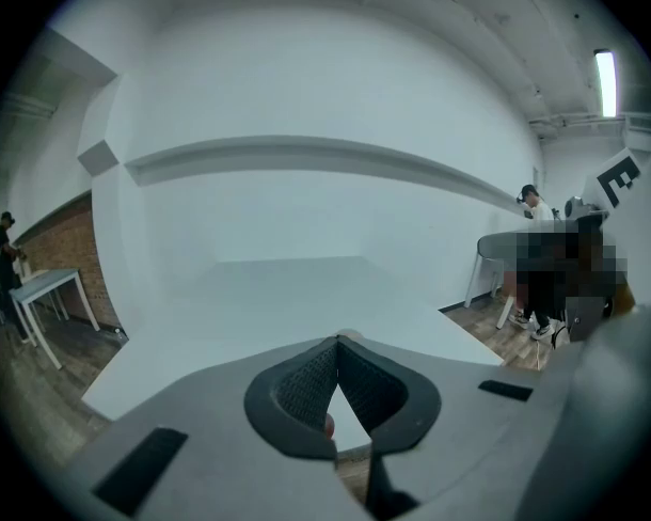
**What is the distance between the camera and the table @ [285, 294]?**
Depth: 0.67 m.

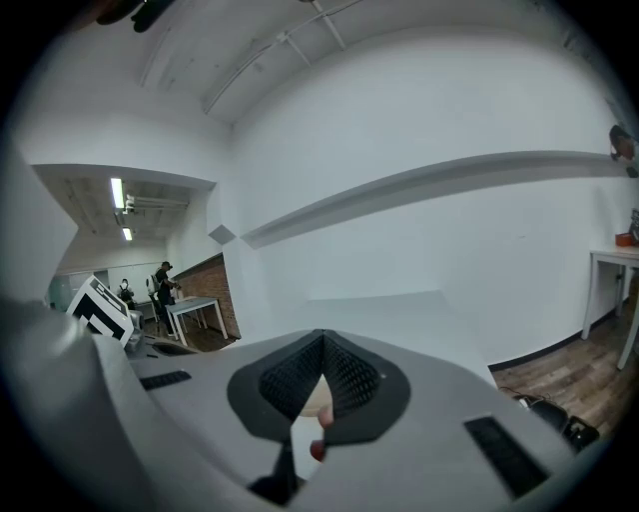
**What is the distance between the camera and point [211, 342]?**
Depth: 2.24 m.

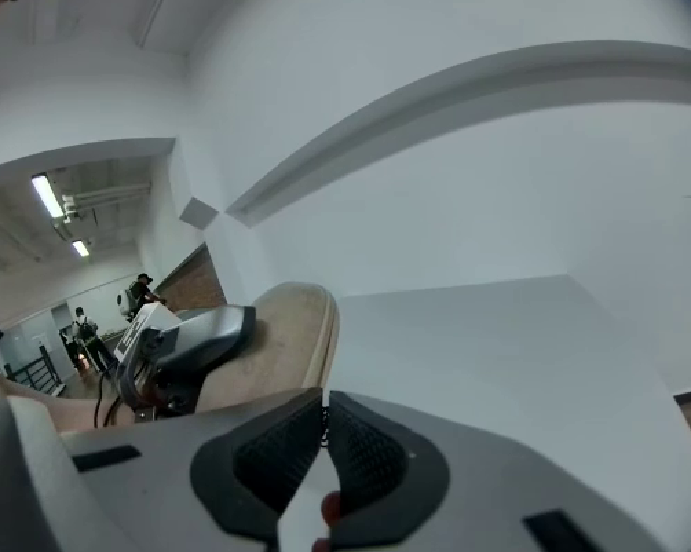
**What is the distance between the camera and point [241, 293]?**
Depth: 1.40 m.

